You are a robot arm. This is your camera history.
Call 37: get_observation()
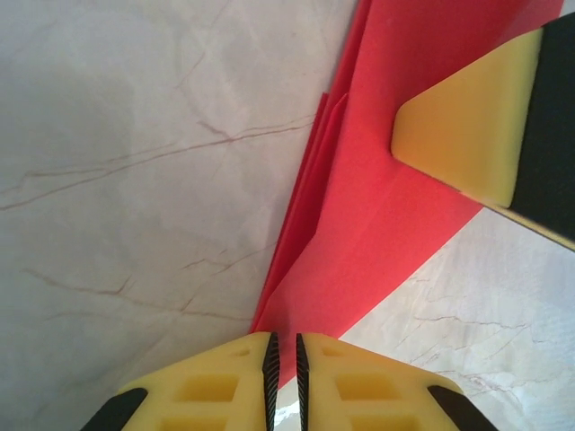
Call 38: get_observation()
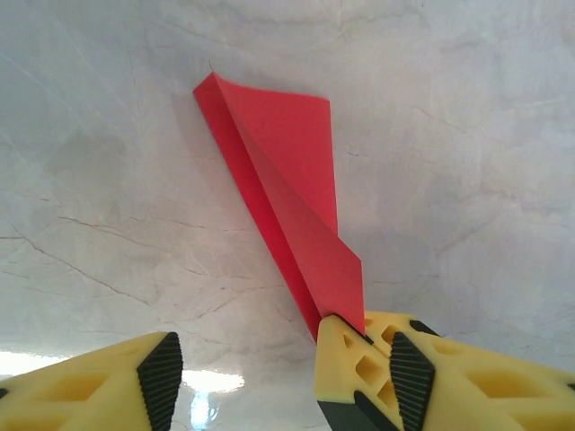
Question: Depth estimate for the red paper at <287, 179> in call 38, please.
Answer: 190 mm.

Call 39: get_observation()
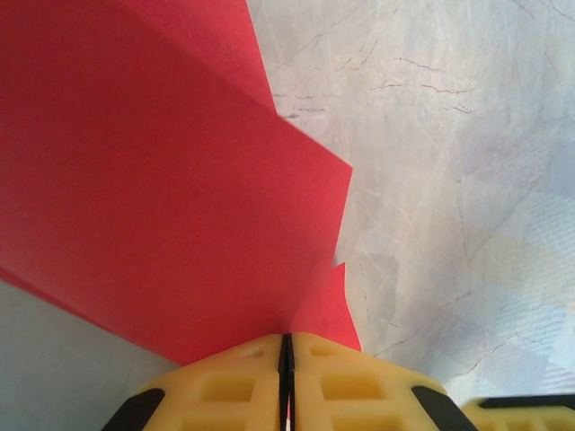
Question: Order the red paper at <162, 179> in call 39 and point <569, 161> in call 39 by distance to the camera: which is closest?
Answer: The red paper at <162, 179> in call 39.

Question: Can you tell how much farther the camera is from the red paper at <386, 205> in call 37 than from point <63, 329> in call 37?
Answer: 40 mm.

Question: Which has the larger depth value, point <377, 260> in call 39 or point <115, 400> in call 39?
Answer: Point <377, 260> in call 39.

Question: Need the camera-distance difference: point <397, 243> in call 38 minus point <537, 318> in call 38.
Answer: -110 mm.

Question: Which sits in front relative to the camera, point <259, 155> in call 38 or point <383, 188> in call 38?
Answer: Point <259, 155> in call 38.

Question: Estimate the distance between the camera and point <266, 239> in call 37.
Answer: 88 mm.

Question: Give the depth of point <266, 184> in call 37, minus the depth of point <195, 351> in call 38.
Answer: -101 mm.

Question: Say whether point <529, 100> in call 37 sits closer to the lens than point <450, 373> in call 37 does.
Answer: Yes.

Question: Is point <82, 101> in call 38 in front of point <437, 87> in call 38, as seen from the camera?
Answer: Yes.

